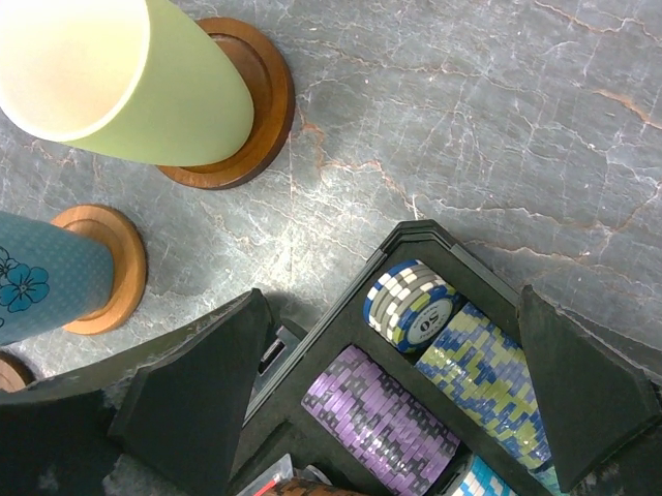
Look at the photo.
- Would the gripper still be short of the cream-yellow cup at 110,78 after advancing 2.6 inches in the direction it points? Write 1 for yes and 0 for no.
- 1
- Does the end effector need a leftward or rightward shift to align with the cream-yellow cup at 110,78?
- left
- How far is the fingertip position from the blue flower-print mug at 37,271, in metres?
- 0.208 metres
